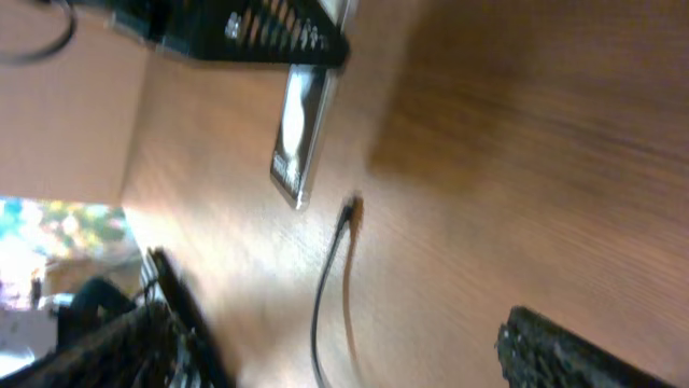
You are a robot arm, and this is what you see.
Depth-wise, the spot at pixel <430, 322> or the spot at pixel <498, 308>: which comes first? the spot at pixel <498, 308>
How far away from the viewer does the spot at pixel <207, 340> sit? 43.5 centimetres
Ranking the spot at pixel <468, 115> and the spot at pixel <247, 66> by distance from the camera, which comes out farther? the spot at pixel <468, 115>
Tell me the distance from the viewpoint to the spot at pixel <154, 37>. 15.4 centimetres
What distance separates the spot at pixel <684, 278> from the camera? 13.7 centimetres
